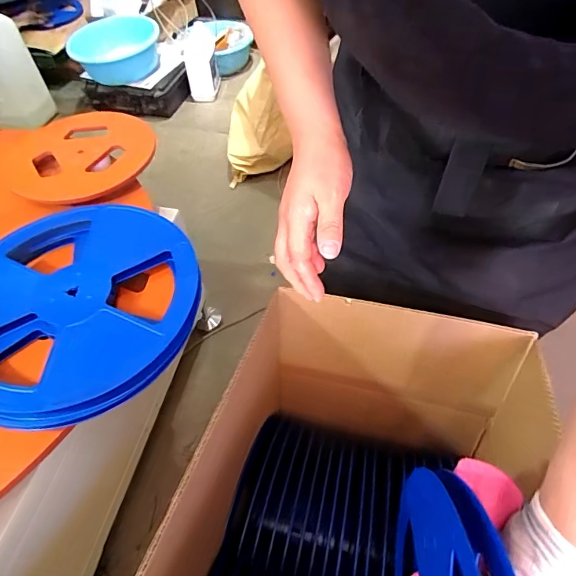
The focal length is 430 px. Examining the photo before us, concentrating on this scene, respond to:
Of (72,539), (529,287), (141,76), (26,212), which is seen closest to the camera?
(529,287)

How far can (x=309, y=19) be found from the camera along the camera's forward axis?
362 mm

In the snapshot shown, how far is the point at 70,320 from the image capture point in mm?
545

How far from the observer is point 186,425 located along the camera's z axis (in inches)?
40.63

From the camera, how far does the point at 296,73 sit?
0.361m

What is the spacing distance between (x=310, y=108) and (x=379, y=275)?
0.343 metres

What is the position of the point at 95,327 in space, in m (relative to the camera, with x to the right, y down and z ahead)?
(-0.239, 0.048, 0.538)

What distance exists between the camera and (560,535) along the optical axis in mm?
314

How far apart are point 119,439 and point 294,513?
0.371 metres

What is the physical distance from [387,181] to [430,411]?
386mm

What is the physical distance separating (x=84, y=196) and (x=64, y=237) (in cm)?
15.3

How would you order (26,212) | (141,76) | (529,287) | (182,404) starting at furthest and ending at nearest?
(141,76) → (182,404) → (26,212) → (529,287)

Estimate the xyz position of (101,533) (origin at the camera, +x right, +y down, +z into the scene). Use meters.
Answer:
(-0.328, 0.430, 0.762)

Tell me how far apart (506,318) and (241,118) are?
42.97 inches

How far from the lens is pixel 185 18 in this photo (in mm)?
1815

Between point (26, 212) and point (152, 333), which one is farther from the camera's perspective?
point (26, 212)

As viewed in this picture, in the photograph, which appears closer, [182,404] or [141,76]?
[182,404]

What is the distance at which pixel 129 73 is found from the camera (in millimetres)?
1613

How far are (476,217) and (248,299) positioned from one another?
84.5cm

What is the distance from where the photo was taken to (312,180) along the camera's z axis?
36.4 centimetres

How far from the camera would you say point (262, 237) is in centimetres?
136.5

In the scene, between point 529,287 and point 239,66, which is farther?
point 239,66

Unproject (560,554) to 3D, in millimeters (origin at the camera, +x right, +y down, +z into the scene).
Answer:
(198, 193, 314)
